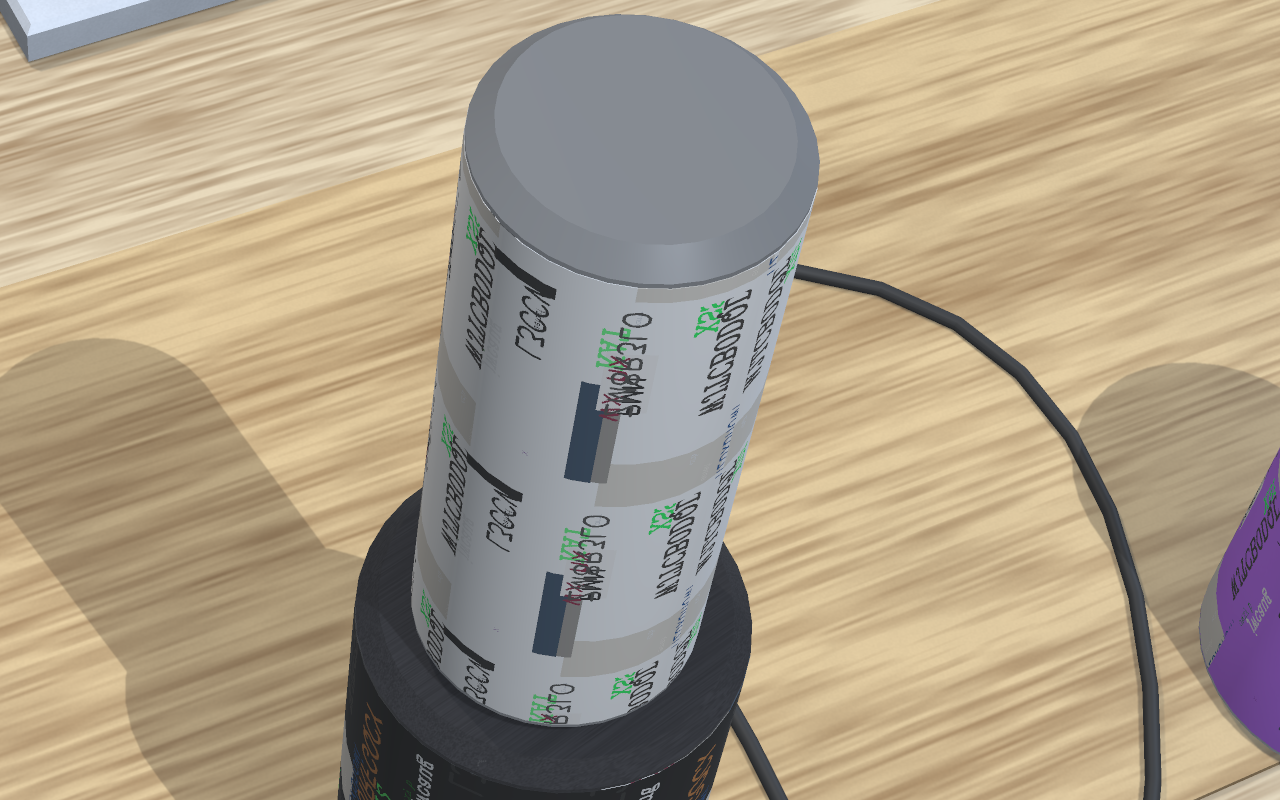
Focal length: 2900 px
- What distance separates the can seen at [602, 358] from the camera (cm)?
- 42.7 cm
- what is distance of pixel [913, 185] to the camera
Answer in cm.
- 80.2 cm
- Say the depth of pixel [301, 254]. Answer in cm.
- 76.0 cm
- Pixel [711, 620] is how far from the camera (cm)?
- 53.6 cm
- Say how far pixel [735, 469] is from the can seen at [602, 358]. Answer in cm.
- 5.3 cm
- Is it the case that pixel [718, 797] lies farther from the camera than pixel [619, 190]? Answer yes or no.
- yes
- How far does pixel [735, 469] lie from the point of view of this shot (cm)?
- 47.3 cm
